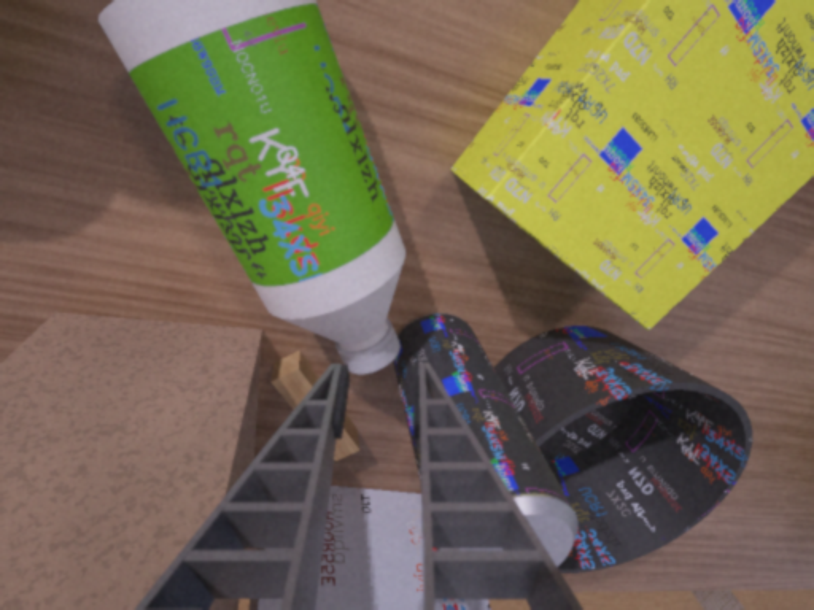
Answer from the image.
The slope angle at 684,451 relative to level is 78 degrees.
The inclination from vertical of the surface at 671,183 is 90 degrees.
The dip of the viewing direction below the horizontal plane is 60 degrees.
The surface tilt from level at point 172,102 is 35 degrees.
